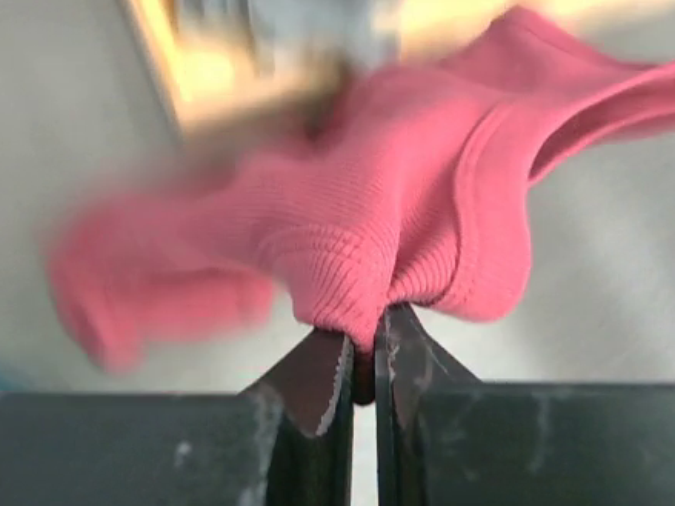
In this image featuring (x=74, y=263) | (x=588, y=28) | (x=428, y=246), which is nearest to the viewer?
(x=428, y=246)

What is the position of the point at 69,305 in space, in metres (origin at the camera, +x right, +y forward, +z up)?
(-0.157, 0.369, -0.030)

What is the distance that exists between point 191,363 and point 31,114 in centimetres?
18.7

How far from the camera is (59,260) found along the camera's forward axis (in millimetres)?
373

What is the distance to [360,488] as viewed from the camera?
98 mm

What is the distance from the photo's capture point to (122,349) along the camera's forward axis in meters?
0.375

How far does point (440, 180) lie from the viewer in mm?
170

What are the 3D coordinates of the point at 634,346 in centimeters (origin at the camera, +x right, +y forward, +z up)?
(24.0, 47.3, -7.6)

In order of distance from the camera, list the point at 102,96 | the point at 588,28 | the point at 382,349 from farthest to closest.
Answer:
the point at 588,28, the point at 102,96, the point at 382,349

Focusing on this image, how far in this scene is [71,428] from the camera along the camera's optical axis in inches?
1.36

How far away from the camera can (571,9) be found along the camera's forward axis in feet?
1.550

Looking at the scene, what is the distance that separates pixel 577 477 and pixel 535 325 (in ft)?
1.468

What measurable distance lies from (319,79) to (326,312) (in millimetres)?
315

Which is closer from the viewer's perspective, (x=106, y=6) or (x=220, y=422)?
(x=220, y=422)

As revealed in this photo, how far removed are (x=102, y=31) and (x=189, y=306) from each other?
19.8 centimetres

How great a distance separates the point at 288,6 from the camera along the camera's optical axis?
0.388m

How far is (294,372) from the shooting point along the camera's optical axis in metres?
0.090

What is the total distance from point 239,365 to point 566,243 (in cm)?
27.1

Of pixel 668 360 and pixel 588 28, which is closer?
pixel 668 360

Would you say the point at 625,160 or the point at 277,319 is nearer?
the point at 277,319

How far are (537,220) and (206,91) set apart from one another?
0.270 m

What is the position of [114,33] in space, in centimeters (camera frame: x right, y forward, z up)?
(-15.1, 41.3, 15.0)

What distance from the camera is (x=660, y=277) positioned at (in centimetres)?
49.2
